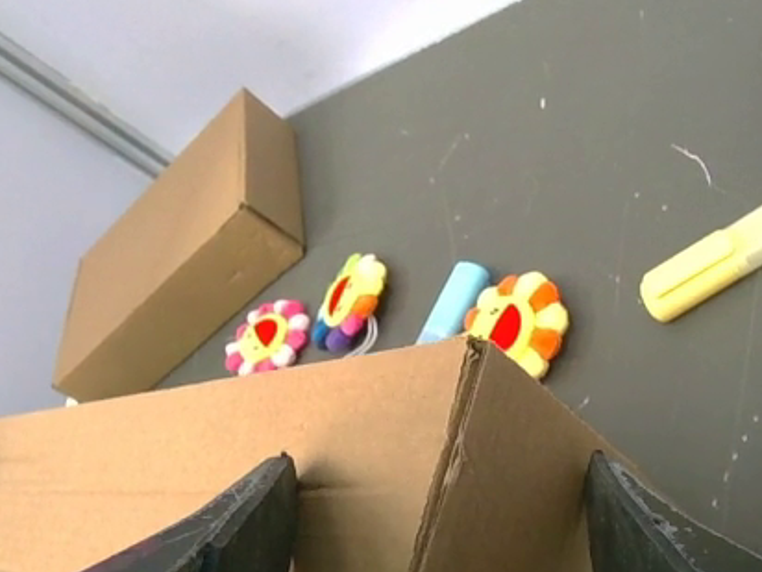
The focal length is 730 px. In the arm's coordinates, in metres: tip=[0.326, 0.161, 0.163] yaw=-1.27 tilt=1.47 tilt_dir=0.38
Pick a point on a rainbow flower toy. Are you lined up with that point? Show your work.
Rainbow flower toy: pixel (267, 343)
Spot straight below the gripper: (447, 475)
Gap right in the image ≈ -0.279 m
Gap up in the image ≈ 0.233 m
Image right, in the arm's axes = (cos(yaw), sin(yaw)) = (cos(-1.27), sin(-1.27)) = (0.296, -0.955)
Image up, in the arm's axes = (-sin(yaw), cos(yaw)) = (0.955, 0.296)
Move = gap right × image right + gap up × image up = -0.279 × (0.296, -0.955) + 0.233 × (0.955, 0.296) = (0.140, 0.335) m
New position = tip + move = (0.326, 0.161) + (0.140, 0.335) = (0.466, 0.496) m
Distance to move = √(0.140² + 0.335²) = 0.363 m
Lined up (within 0.02 m)? 0.363 ≥ 0.02, so no
